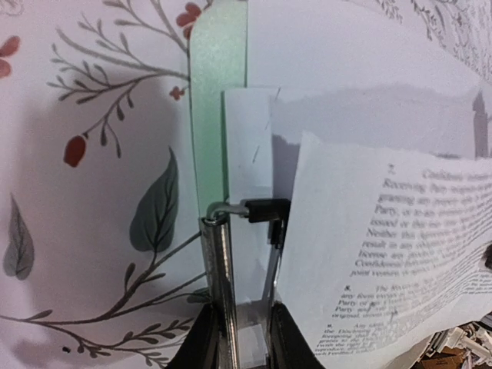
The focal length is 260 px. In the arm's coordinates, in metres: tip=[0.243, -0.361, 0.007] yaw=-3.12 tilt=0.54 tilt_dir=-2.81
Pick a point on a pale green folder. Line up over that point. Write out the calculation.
Pale green folder: at (217, 44)
Spot straight below the gripper: (245, 316)
Offset right in the image ≈ -0.005 m
Offset up in the image ≈ 0.095 m
Image right, in the arm's axes = (cos(yaw), sin(yaw)) = (cos(-3.12), sin(-3.12)) = (-1.000, -0.022)
Image up, in the arm's axes = (-sin(yaw), cos(yaw)) = (0.022, -1.000)
Move = offset right × image right + offset up × image up = -0.005 × (-1.000, -0.022) + 0.095 × (0.022, -1.000) = (0.007, -0.095) m
New position = tip + move = (0.243, -0.361) + (0.007, -0.095) = (0.250, -0.456) m
Length of the move = √(0.007² + (-0.095)²) = 0.095 m
Lined up already (within 0.02 m)? 0.095 ≥ 0.02, so no
